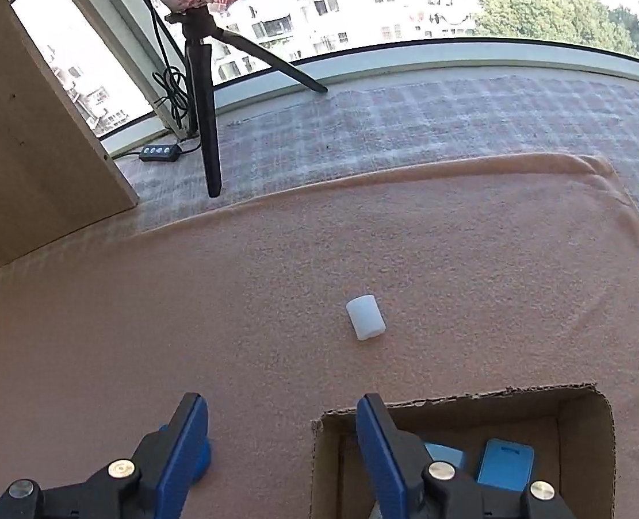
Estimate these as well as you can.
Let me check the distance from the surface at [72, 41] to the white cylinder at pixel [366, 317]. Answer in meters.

0.476

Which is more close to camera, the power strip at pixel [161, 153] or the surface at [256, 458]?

surface at [256, 458]

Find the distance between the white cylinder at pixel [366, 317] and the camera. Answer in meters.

0.241

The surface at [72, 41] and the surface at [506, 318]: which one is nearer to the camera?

surface at [506, 318]

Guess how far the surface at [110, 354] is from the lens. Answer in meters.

0.284

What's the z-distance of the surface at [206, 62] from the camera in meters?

0.288

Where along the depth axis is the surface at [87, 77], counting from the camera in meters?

0.363

